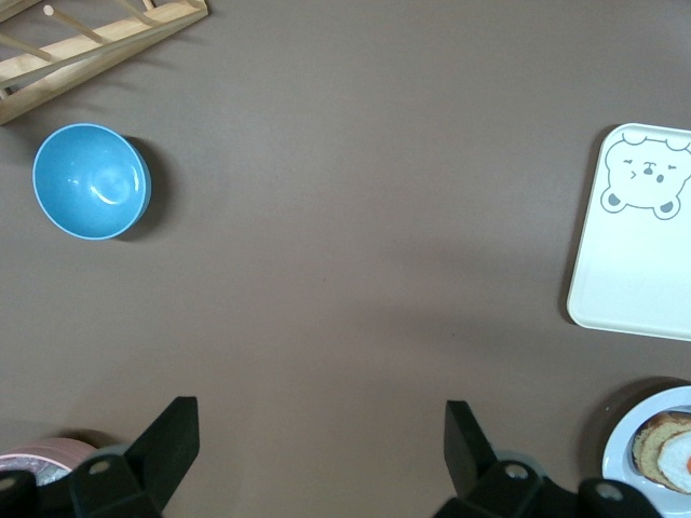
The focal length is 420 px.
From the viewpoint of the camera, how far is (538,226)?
1.778 ft

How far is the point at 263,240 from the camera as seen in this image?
1.793ft

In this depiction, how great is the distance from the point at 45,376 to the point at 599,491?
686 mm

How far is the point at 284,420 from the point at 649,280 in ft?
1.73

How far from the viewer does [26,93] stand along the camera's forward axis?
0.51m

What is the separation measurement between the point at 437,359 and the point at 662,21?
501 millimetres

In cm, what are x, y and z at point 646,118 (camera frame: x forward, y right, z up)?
(52.1, 37.3, 18.3)

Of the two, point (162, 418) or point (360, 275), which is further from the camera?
point (360, 275)

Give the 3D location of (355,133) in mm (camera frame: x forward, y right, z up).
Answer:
(525, 8, 164)

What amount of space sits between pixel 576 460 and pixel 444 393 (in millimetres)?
218

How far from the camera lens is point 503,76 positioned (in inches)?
20.25

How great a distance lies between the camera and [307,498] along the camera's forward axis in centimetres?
60.3

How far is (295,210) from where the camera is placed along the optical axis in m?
0.54

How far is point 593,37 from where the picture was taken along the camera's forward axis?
0.51m

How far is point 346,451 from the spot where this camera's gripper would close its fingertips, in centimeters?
47.3

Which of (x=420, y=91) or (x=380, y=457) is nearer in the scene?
(x=420, y=91)

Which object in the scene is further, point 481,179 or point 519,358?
point 519,358

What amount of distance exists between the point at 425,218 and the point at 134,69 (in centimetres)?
40.9

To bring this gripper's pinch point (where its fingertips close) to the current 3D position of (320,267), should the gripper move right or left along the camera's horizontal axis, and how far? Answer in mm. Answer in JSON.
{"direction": "left", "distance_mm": 28}

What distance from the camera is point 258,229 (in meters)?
0.54

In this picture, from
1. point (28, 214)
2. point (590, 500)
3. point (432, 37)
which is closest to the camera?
point (590, 500)

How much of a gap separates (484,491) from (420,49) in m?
0.52

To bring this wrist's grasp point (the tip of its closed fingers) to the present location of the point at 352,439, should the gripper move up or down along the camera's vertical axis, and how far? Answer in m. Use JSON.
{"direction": "down", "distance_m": 0.186}

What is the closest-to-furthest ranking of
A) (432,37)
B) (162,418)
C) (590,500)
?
(590,500) → (162,418) → (432,37)

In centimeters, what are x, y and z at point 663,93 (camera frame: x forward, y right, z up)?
(51.7, 39.1, 21.2)

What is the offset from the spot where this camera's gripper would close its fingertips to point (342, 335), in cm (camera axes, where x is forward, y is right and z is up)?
(40.1, 0.2, -3.4)

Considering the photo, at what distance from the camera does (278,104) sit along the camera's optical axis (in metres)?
0.52
